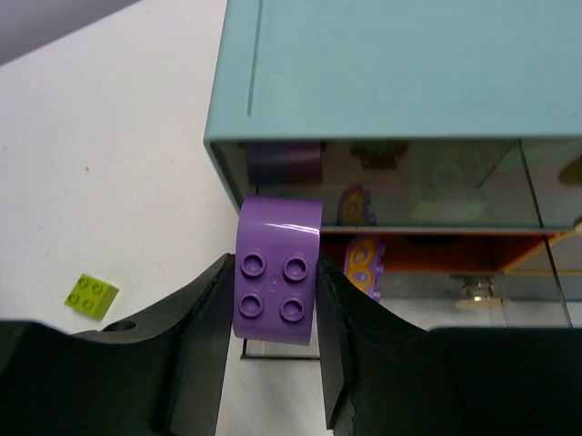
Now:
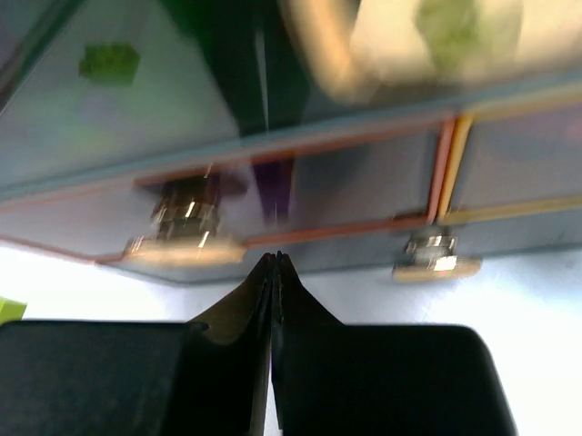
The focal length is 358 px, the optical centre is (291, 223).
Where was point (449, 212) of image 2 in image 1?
[506, 269]
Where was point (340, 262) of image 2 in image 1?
[408, 291]
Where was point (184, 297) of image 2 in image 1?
hidden
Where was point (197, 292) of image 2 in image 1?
hidden
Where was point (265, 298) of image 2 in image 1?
on the gripper
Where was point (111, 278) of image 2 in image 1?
hidden
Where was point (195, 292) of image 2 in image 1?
hidden
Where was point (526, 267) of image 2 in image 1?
[516, 311]
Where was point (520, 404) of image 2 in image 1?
hidden
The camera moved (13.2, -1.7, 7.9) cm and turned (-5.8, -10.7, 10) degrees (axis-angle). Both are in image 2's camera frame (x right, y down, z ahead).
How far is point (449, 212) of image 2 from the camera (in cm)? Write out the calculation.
Same point in image 1: (506, 269)
Lens distortion: small
With the camera's turn undone = (506, 269) rotated by (5.8, 10.7, -10) degrees = (611, 187)
Shift in x = 611 - 449 = 162 px
Pixels from centre = 611 - 291 = 320 px
Depth = (focal length * move right - pixels from centre * move ahead) / shift = (358 * 13.2 - 320 * 7.9) / 162 = (4725.6 - 2528) / 162 = 2197.6 / 162 = 13.6 cm
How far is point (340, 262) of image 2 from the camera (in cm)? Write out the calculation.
Same point in image 1: (408, 291)
Lens distortion: small
With the camera's turn undone = (408, 291) rotated by (5.8, 10.7, -10) degrees = (494, 229)
Shift in x = 494 - 340 = 154 px
Pixels from centre = 494 - 291 = 203 px
Depth = (focal length * move right - pixels from centre * move ahead) / shift = (358 * 13.2 - 203 * 7.9) / 154 = (4725.6 - 1603.7) / 154 = 3121.9 / 154 = 20.3 cm
